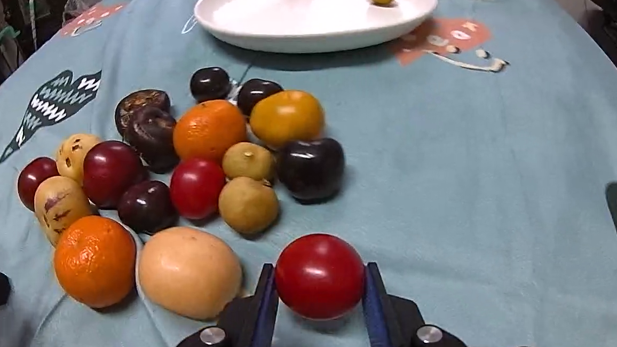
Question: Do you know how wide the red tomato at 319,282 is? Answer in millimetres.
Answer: 30

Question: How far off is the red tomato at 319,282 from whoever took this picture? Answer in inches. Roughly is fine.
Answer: 4

